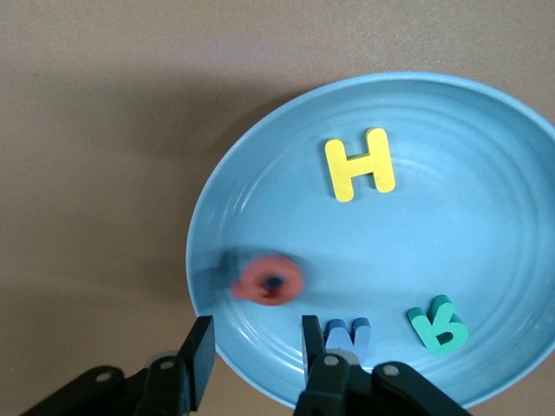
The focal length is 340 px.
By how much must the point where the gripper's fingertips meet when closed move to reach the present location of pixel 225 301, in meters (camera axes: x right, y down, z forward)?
(-0.019, -0.008, 0.026)

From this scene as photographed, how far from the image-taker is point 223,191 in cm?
16.2

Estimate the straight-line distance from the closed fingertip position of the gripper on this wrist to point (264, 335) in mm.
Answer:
41

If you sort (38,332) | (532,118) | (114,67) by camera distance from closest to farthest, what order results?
(532,118)
(114,67)
(38,332)

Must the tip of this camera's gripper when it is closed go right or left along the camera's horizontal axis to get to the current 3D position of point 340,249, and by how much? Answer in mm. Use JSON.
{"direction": "right", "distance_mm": 44}

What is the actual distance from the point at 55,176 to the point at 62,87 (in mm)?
48

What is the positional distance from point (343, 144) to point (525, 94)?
3.36 inches

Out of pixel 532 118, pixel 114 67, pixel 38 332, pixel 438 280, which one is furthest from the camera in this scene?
pixel 38 332

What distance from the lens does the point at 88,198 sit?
18.5 cm

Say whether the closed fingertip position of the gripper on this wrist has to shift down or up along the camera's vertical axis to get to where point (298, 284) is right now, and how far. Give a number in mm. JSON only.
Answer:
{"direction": "up", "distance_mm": 19}

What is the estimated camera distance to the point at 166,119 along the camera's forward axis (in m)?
0.167

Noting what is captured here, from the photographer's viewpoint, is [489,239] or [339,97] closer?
[339,97]

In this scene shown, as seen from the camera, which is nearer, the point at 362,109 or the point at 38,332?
the point at 362,109

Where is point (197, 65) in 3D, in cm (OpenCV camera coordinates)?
(-3.9, -6.8, 15.8)

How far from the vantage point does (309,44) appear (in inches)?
5.97

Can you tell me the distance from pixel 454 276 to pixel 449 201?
4.5 centimetres

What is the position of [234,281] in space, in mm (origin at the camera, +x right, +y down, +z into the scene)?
(-25, 40, 188)

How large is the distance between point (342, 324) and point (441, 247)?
7.0cm

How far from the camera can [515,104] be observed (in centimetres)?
13.2

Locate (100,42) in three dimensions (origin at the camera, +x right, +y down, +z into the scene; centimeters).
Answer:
(-8.5, -7.9, 15.7)

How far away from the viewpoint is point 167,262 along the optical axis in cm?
19.6

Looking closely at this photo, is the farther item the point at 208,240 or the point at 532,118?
the point at 208,240

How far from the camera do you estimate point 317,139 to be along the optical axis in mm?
161

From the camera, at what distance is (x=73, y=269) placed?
0.202m

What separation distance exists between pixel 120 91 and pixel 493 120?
0.174 meters

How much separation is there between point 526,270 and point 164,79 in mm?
208

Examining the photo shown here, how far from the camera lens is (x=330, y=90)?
13.6 centimetres
